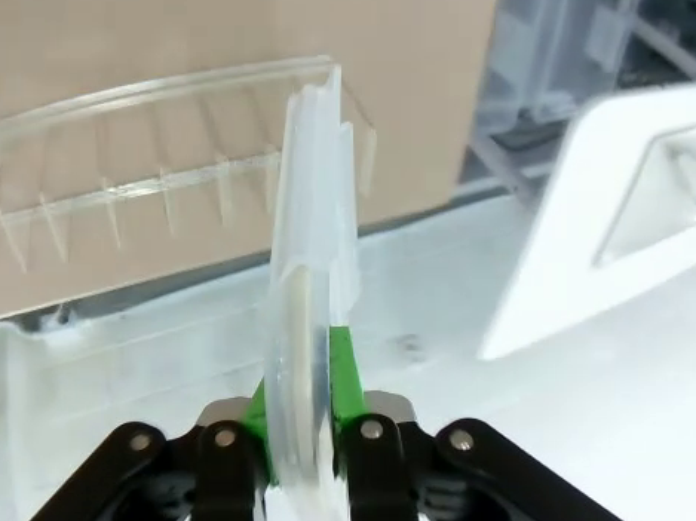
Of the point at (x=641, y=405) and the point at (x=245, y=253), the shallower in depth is the point at (x=245, y=253).
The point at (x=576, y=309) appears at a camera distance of 3.4 feet.
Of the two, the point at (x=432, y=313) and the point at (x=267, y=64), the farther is the point at (x=432, y=313).
